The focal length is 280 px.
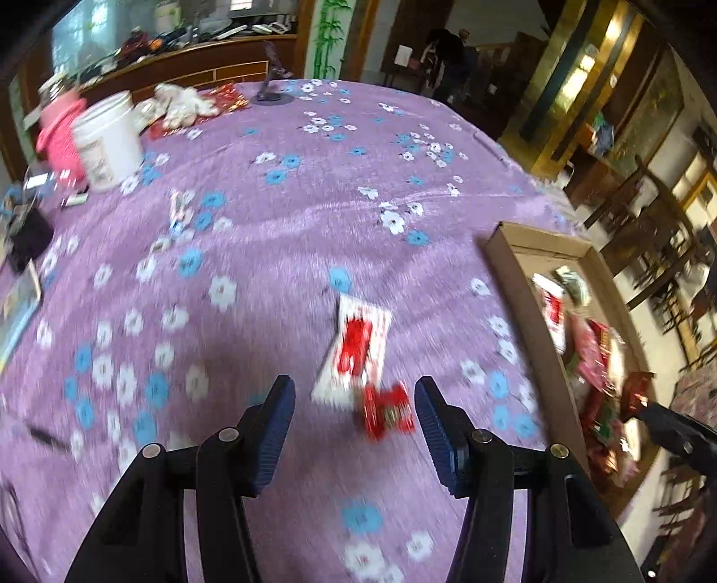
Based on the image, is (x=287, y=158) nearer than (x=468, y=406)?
No

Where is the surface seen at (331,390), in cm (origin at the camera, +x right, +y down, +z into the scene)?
(-1.4, 5.0, 16.3)

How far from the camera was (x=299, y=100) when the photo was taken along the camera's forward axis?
15.18 inches

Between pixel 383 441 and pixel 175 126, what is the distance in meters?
0.47

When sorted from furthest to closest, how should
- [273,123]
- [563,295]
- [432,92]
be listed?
[432,92]
[273,123]
[563,295]

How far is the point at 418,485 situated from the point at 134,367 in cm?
20.1

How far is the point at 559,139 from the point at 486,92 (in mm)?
1523

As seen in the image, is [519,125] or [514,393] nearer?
[514,393]

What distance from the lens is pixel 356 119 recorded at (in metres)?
0.37

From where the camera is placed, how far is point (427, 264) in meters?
0.23

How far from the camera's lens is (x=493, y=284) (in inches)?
9.27

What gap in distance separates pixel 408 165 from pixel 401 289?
20.0 cm

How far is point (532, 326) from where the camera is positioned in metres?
0.20

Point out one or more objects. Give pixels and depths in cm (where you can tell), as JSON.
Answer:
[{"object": "purple cloth", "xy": [278, 233], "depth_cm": 21.2}, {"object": "white jar", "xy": [108, 139]}, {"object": "long white packet", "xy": [356, 350], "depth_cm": 17.1}, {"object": "small red candy", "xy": [388, 411], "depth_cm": 14.7}]

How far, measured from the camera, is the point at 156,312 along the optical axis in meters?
0.16

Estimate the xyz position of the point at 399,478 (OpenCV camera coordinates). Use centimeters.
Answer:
(2.7, 10.2, 14.3)

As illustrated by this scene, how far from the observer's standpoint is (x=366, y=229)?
23.6 centimetres

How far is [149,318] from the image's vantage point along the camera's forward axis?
15.8cm
